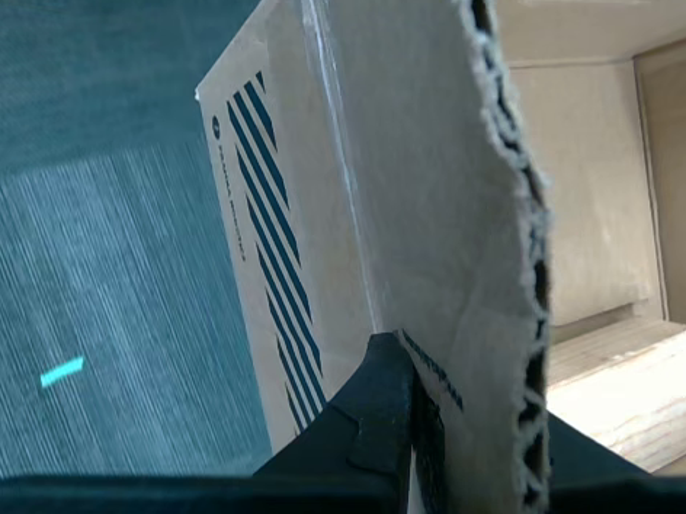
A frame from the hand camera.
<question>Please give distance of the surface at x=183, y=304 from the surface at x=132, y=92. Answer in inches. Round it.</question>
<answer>approx. 4 in</answer>
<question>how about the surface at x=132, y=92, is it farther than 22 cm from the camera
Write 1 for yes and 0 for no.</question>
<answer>1</answer>
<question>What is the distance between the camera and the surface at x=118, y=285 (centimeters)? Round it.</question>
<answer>approx. 27 cm</answer>
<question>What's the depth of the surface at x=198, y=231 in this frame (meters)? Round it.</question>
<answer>approx. 0.29 m</answer>
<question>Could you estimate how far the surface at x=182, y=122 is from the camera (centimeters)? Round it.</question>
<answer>approx. 29 cm</answer>
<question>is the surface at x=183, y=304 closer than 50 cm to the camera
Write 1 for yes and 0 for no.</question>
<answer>1</answer>
